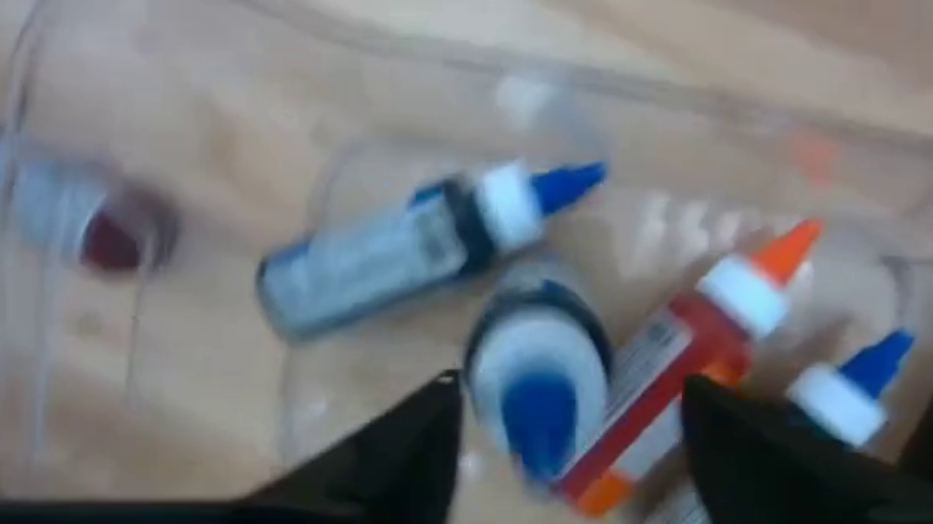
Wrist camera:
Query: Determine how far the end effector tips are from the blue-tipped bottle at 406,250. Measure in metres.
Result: 0.086 metres
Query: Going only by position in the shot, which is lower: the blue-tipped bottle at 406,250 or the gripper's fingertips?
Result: The gripper's fingertips
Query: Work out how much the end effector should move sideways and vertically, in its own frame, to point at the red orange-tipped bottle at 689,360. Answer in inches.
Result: Right: 1.6 inches, down: 0.8 inches
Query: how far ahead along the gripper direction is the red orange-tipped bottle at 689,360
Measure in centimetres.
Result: 5.7 centimetres
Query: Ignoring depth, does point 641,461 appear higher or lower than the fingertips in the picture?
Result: Lower
